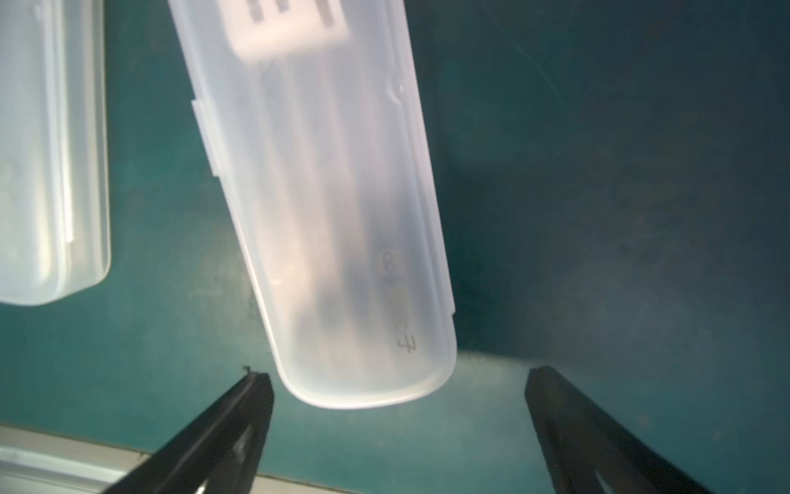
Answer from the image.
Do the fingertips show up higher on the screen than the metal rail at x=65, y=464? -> Yes.
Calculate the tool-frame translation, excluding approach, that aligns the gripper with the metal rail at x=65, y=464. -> Left: 0.187 metres / down: 0.085 metres.
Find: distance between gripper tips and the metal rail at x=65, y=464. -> 0.207 metres.
